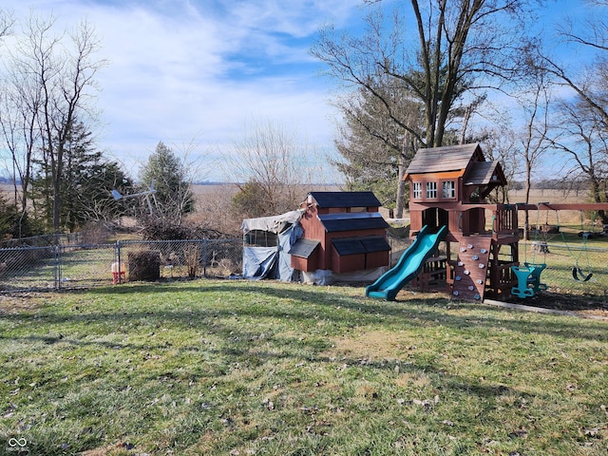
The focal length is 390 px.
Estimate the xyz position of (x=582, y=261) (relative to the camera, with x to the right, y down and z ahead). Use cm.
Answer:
(1145, 138, 1609)

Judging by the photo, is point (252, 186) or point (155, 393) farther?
point (252, 186)

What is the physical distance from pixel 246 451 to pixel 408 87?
64.4 feet

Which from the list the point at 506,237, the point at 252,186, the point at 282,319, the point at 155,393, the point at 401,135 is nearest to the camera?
the point at 155,393

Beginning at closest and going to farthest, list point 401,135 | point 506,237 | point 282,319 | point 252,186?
point 282,319, point 506,237, point 252,186, point 401,135

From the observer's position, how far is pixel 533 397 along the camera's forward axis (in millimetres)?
4223

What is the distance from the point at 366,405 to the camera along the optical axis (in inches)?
162

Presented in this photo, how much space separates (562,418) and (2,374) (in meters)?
6.38

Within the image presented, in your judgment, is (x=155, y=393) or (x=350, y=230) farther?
(x=350, y=230)

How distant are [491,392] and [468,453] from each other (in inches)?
50.8

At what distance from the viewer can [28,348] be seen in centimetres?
593

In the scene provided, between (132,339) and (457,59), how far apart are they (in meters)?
16.7

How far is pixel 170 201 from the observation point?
68.8ft

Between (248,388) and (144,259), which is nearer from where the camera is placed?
(248,388)

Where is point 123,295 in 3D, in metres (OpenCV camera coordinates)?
(-4.61, 1.73, 9.99)

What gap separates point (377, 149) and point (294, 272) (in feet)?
53.5

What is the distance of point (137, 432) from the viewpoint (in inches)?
144

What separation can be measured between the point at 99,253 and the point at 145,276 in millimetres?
8503

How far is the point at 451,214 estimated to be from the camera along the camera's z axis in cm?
1021

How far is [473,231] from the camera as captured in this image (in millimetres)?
10766

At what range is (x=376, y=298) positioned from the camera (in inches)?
381

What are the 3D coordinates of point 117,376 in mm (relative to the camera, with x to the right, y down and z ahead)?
(-2312, 1841, 4855)

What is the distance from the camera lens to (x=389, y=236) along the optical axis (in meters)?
17.6
